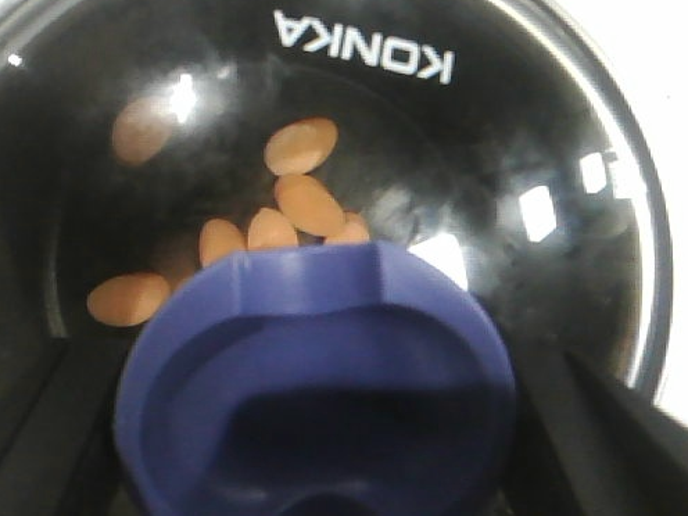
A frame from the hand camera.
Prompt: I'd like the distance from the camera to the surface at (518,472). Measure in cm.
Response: 9.8 centimetres

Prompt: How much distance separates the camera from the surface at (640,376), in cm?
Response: 16.3 centimetres

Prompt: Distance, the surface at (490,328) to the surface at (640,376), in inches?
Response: 3.3 inches

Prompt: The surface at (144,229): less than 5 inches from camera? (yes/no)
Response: no

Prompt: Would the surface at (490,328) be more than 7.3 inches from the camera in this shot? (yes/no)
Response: no

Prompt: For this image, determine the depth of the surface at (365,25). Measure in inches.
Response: 5.5 inches

